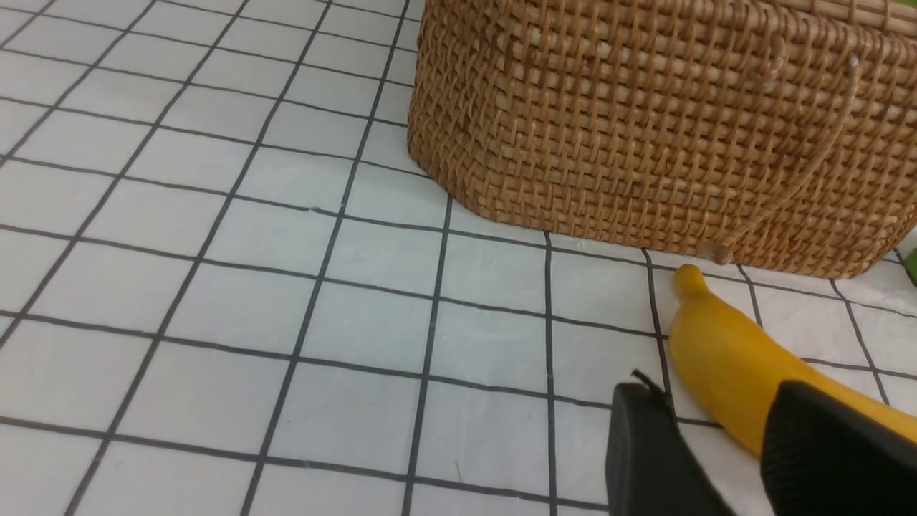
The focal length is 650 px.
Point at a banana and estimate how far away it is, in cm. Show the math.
Position in the image: (723, 365)
Opposite edges: (737, 443), (796, 357)
Size in the image = √((796 - 737)² + (443 - 357)²) = 104 px
True size ≈ 3.7 cm
Distance from the camera = focal length · true size / size in the image = 650 · 3.7 / 104 = 23.1 cm
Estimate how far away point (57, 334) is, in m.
0.224
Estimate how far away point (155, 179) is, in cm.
28.2
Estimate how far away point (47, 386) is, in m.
0.210
